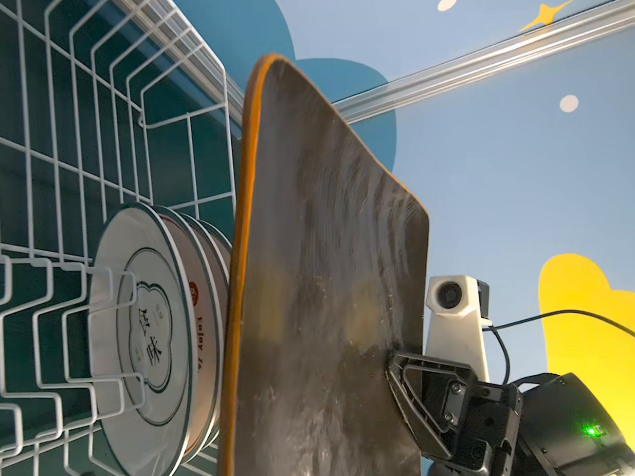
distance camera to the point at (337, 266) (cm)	16.1
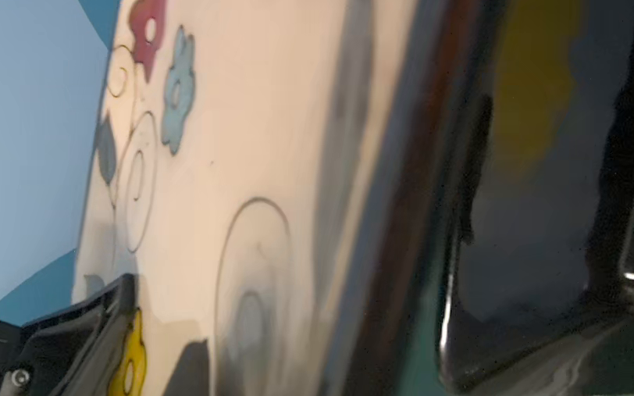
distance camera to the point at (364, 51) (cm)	6.9
